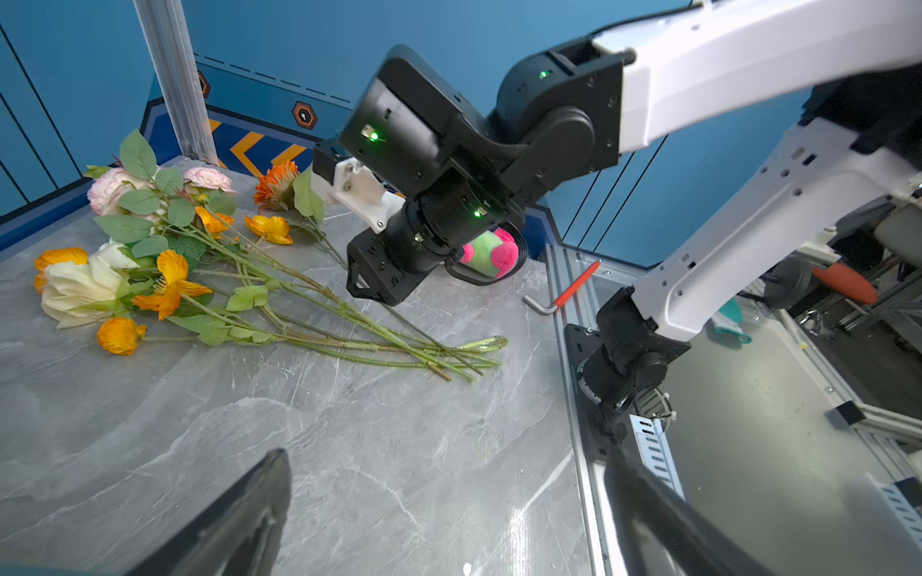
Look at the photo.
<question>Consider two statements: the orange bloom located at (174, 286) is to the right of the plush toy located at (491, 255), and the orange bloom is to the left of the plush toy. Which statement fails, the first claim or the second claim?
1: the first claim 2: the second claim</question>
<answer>1</answer>
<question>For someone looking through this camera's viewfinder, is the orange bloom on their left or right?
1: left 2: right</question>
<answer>1</answer>
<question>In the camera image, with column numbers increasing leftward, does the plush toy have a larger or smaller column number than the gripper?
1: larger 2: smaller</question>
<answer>2</answer>
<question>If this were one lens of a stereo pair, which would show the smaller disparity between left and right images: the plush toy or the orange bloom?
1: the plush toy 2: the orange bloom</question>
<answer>1</answer>
